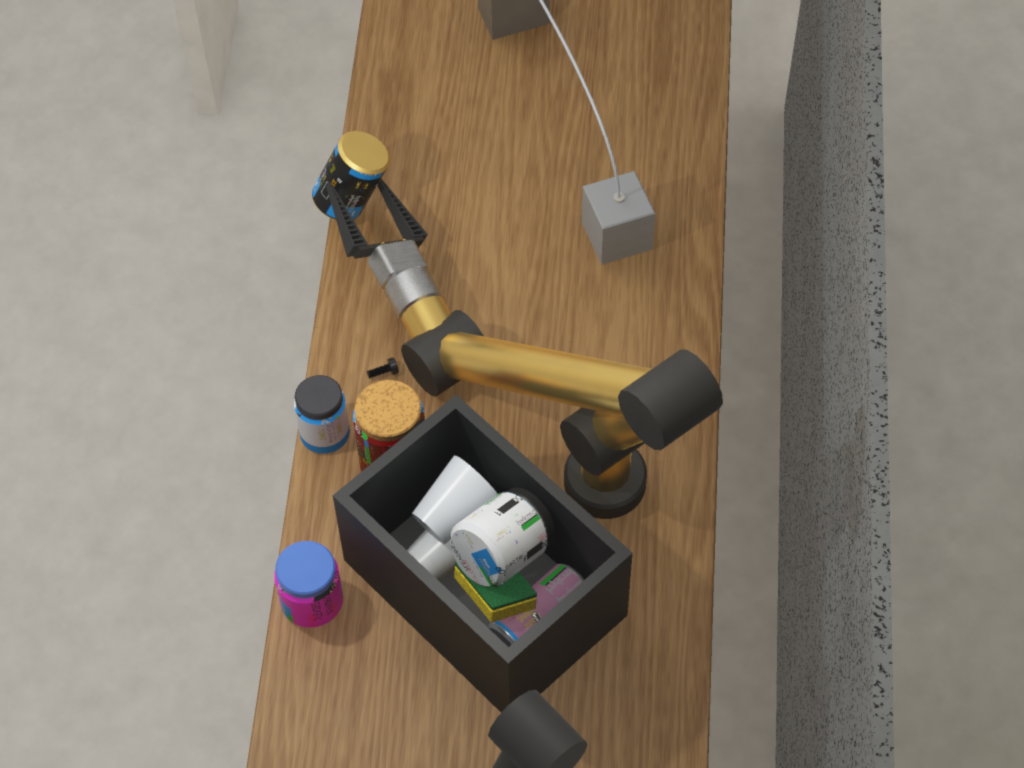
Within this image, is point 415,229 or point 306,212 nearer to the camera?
point 415,229

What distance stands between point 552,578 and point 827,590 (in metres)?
0.394

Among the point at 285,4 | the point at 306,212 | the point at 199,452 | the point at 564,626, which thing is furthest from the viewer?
the point at 285,4

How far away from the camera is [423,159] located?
2961mm

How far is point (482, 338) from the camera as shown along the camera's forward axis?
8.690ft

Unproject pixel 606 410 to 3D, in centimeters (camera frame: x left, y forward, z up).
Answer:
(-10.9, 242.1, -3.0)

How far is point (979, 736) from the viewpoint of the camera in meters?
3.356

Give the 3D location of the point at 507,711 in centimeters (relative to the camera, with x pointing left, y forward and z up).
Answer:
(0.4, 209.1, -32.5)

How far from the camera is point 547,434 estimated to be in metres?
2.724

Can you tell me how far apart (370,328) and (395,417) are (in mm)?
275

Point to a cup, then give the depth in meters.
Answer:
(452, 499), 2.523 meters

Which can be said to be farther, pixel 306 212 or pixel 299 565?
pixel 306 212

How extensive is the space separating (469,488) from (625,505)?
224 mm

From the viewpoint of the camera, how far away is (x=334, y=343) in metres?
2.802

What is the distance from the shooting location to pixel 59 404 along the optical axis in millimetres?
3701

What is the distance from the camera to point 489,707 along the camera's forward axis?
2.527m

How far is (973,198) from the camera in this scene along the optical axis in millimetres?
3911

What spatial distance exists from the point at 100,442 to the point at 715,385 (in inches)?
64.19
